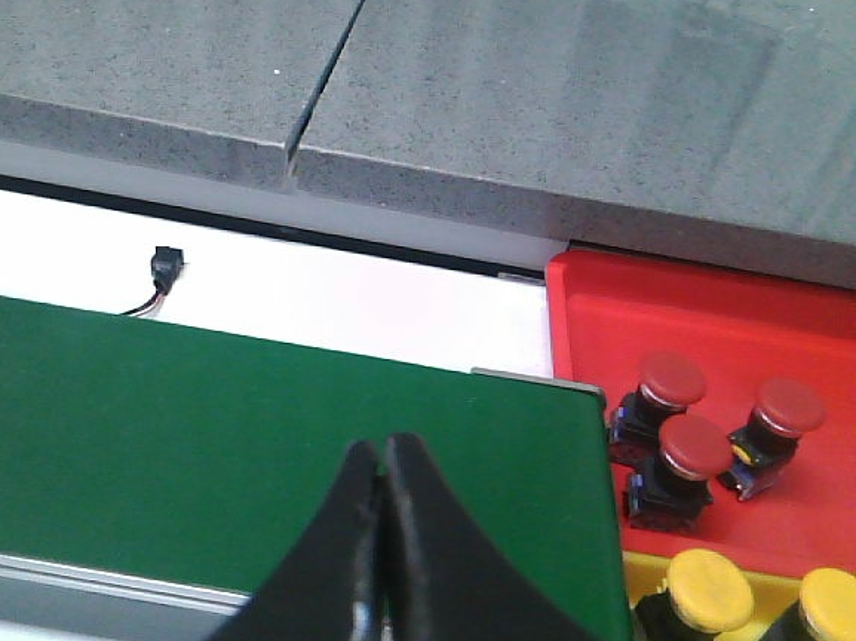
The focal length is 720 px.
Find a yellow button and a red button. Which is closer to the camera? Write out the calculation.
Yellow button: pixel (712, 598), depth ≈ 31.8 cm
Red button: pixel (696, 445), depth ≈ 37.6 cm
Comparison: 31.8 < 37.6
Answer: yellow button
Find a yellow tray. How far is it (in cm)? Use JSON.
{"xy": [775, 594], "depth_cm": 37.6}
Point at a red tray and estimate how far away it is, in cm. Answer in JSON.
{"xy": [752, 328], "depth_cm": 55.1}
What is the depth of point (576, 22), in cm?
73.0
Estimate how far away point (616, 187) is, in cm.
51.8
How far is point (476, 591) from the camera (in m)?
0.07
